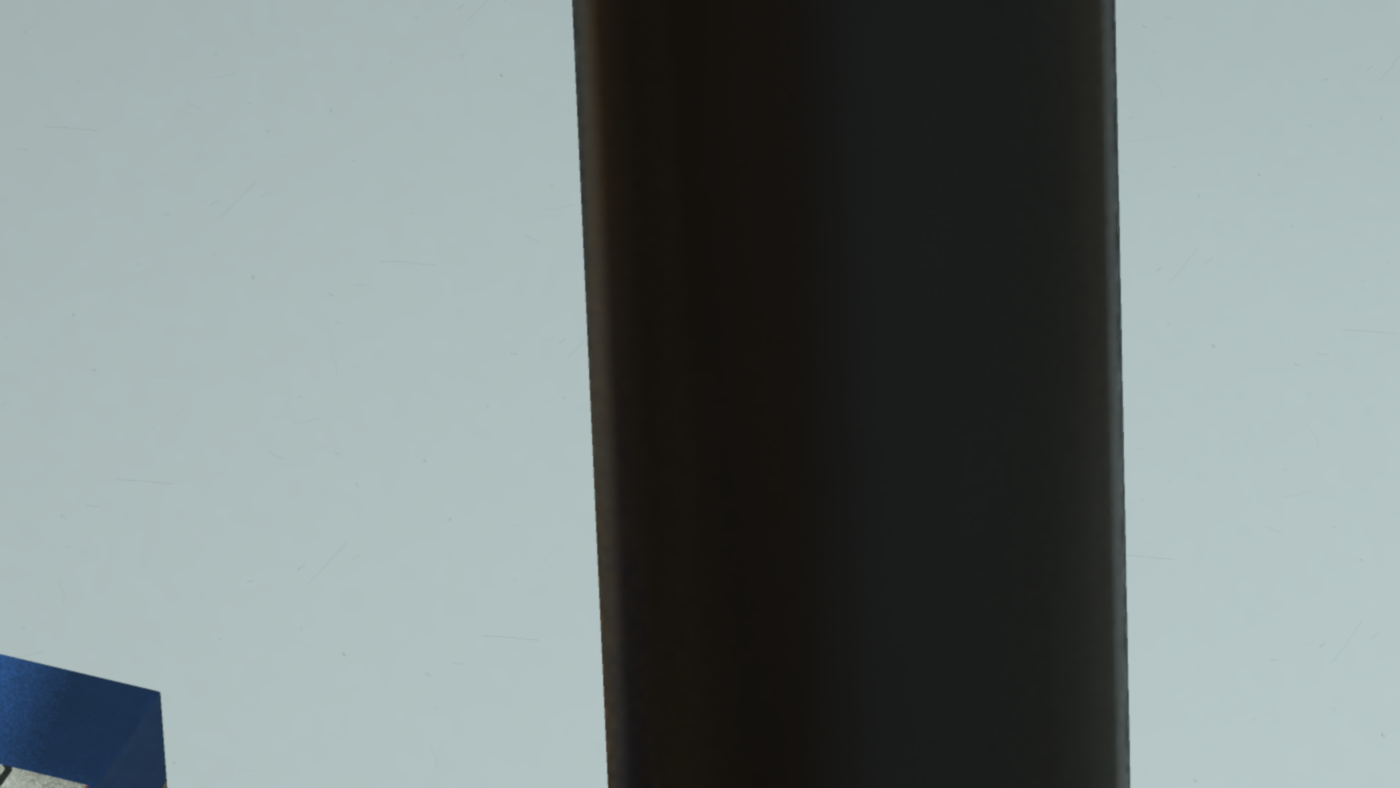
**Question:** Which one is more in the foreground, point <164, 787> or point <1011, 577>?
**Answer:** point <1011, 577>

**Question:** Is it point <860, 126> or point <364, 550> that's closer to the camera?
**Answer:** point <860, 126>

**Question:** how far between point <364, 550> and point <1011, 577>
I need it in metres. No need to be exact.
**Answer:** 1.62 m

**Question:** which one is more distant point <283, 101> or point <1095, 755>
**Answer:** point <283, 101>

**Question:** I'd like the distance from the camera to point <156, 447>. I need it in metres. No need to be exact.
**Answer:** 2.52 m

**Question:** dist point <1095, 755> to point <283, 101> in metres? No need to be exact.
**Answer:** 1.86 m

